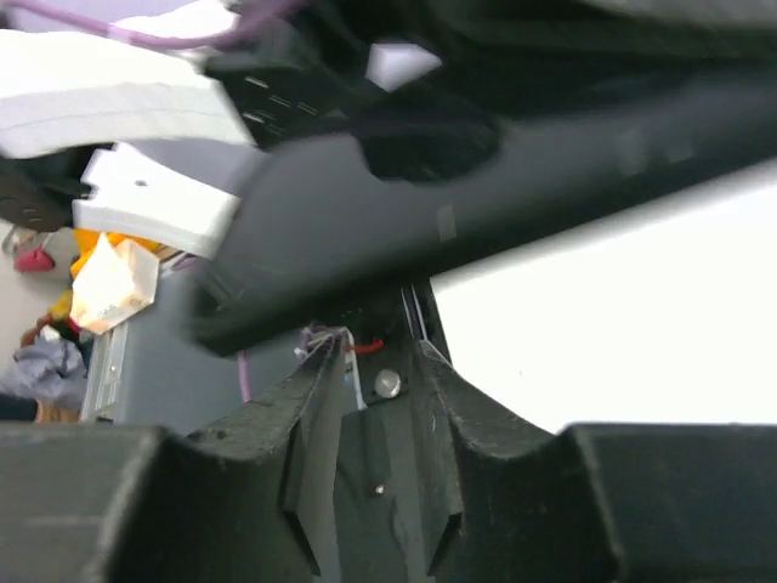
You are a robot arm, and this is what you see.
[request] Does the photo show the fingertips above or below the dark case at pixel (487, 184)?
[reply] Below
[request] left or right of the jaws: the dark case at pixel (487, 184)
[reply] Right
